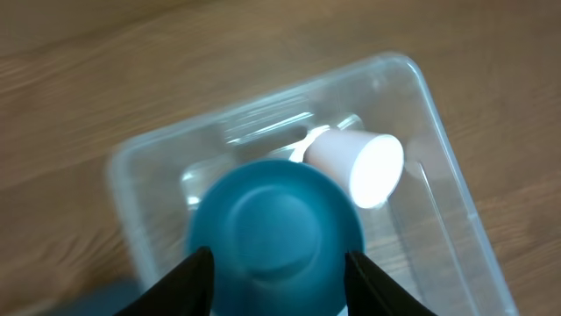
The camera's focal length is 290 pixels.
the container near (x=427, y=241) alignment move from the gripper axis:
19 cm to the right / 19 cm down.
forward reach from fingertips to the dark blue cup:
20 cm.
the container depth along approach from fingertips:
21 cm.
